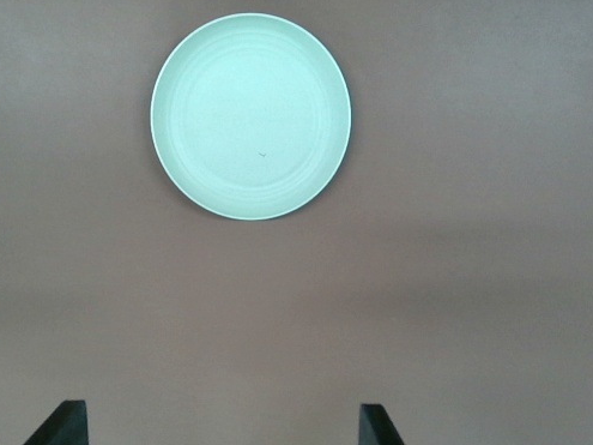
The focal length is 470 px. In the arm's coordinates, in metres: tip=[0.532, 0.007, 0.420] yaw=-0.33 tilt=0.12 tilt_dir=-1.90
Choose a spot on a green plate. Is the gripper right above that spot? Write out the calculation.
Green plate: pixel (250, 104)
Where the gripper would land: (245, 214)
Offset right in the image ≈ 0.009 m
Offset up in the image ≈ 0.128 m
Image right, in the arm's axes = (cos(yaw), sin(yaw)) = (cos(-0.33), sin(-0.33)) = (0.946, -0.324)
Image up, in the arm's axes = (-sin(yaw), cos(yaw)) = (0.324, 0.946)
Move = offset right × image right + offset up × image up = 0.009 × (0.946, -0.324) + 0.128 × (0.324, 0.946) = (0.050, 0.118) m
Target = tip + move = (0.532, 0.007) + (0.050, 0.118) = (0.582, 0.125) m
Distance to move = √(0.050² + 0.118²) = 0.128 m
Lined up (within 0.02 m)? 0.128 ≥ 0.02, so no
